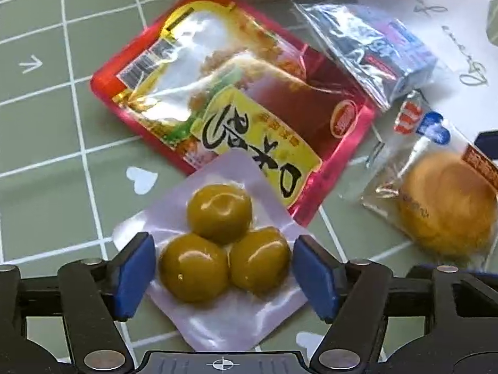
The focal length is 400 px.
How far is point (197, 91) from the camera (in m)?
0.191
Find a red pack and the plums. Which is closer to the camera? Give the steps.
Red pack: at (236, 95), depth ≈ 19.0 cm
Plums: at (223, 241), depth ≈ 15.7 cm
Compare the depths: 15.7 < 19.0
Closer: plums
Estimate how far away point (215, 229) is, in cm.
15.5
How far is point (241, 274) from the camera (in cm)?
15.3
